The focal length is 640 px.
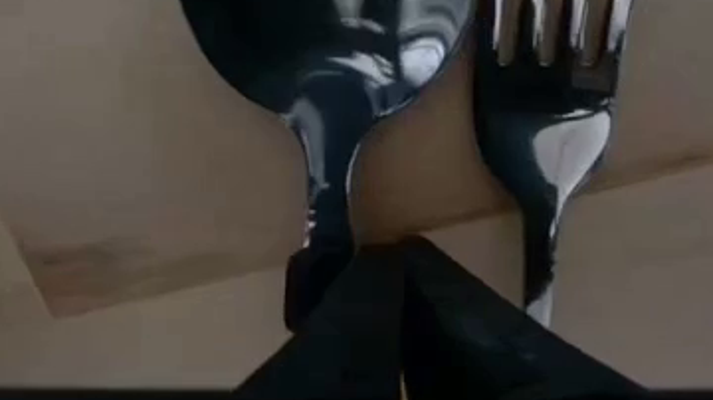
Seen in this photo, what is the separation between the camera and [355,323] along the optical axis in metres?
0.072

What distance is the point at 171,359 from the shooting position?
4.89 inches

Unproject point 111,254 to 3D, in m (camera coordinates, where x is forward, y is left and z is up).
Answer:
(0.116, 0.044, -0.010)

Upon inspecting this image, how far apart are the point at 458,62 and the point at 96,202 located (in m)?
0.067

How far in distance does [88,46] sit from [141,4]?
0.039 ft

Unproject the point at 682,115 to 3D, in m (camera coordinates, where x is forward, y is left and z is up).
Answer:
(0.094, -0.048, 0.012)

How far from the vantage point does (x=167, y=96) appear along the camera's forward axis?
10.2 centimetres

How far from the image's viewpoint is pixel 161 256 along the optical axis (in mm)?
115

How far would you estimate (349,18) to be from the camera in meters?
0.088

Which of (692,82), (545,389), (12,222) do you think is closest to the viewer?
(545,389)

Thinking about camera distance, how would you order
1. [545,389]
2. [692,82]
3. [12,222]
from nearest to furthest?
[545,389], [692,82], [12,222]

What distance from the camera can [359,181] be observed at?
0.338 ft

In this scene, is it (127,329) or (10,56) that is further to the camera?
(127,329)

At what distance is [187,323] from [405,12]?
70 millimetres

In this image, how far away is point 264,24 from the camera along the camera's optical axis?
0.295ft

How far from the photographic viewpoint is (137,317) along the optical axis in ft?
0.397

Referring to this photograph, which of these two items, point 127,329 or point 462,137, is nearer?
point 462,137

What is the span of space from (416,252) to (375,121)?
2.0 centimetres

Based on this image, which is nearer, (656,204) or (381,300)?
(381,300)

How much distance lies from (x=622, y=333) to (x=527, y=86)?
4.8 centimetres

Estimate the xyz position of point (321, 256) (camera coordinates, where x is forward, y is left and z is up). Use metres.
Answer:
(0.102, 0.006, -0.009)

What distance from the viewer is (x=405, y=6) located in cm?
8.7

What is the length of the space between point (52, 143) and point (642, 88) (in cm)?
9.5
